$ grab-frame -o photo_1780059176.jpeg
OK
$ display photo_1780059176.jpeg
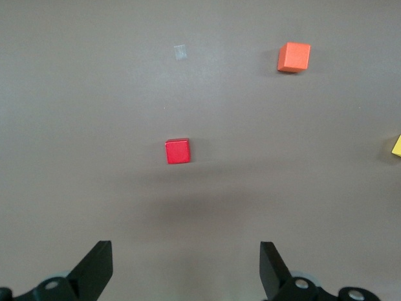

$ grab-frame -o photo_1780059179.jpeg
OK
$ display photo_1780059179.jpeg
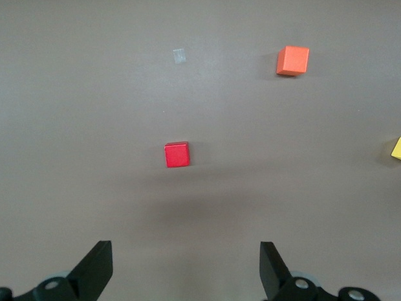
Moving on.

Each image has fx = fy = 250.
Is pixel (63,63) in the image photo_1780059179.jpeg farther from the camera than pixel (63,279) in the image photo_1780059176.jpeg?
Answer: yes
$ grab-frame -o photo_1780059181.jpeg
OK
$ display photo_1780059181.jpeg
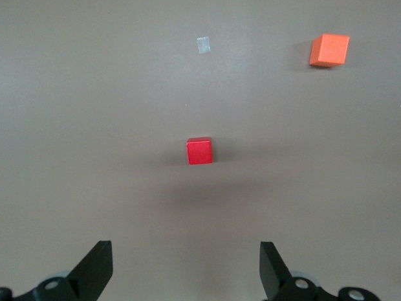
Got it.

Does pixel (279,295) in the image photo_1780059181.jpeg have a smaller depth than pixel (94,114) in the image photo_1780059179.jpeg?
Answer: yes
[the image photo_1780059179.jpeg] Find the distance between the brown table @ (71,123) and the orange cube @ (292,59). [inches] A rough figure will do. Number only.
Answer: 20
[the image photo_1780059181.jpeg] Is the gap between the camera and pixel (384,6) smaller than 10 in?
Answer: no
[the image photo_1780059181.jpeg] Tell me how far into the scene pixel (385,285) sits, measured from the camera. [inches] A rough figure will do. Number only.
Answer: 24
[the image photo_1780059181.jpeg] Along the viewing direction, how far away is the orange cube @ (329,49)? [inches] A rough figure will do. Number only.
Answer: 18
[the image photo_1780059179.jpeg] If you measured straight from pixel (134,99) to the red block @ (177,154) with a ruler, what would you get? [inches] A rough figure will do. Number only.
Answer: 6
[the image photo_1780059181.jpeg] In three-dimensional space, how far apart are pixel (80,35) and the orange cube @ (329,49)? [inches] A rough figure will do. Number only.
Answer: 20
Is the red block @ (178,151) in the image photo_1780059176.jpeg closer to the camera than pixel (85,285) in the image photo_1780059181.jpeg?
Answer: no
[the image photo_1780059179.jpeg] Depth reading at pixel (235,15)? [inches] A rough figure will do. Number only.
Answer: 21
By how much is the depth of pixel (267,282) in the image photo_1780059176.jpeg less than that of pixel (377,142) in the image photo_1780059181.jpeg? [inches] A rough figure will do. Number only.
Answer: 16
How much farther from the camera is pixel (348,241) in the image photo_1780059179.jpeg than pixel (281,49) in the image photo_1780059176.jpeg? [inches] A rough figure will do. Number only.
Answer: 3
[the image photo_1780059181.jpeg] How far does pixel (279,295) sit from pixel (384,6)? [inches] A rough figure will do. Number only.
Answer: 24
